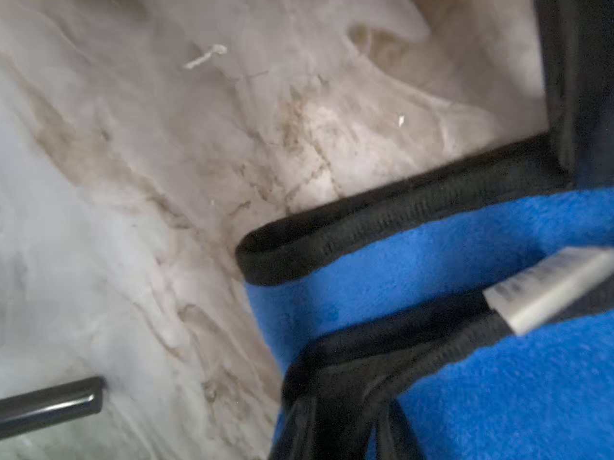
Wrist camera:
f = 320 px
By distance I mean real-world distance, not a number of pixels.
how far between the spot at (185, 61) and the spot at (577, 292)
127 mm
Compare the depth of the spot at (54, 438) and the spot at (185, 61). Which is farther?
The spot at (54, 438)
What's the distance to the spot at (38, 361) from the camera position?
187 mm
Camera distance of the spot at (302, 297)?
105 mm
